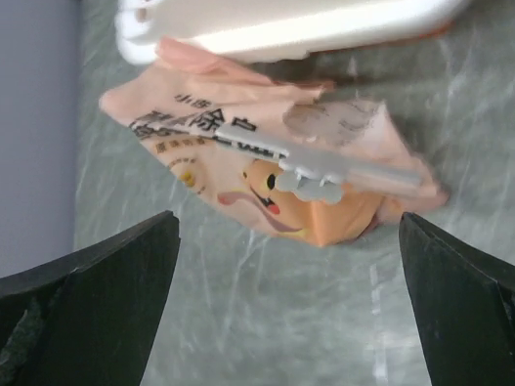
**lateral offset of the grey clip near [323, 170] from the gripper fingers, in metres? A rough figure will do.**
Estimate: 0.02 metres to the right.

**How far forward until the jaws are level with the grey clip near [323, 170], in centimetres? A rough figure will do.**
8 centimetres ahead.

